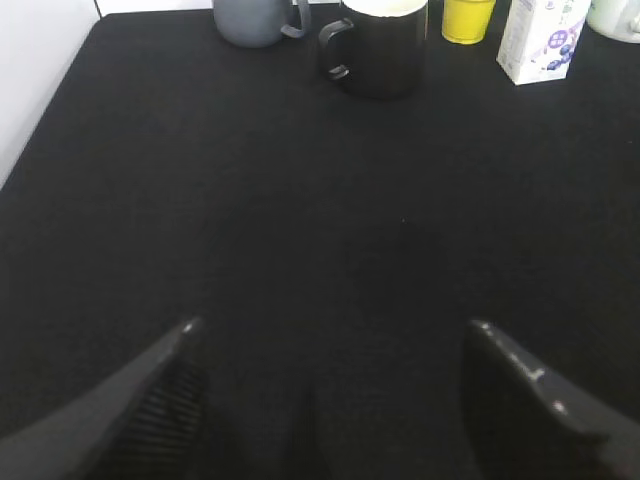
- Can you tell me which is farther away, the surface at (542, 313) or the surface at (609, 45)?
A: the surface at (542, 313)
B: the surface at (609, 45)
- B: the surface at (609, 45)
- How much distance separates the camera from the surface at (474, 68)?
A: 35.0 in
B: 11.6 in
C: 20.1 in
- C: 20.1 in
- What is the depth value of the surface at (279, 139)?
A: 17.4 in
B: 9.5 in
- A: 17.4 in
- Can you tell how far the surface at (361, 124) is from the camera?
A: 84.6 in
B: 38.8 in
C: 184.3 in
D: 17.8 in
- D: 17.8 in
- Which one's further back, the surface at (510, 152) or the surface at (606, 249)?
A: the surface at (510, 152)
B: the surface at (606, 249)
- A: the surface at (510, 152)
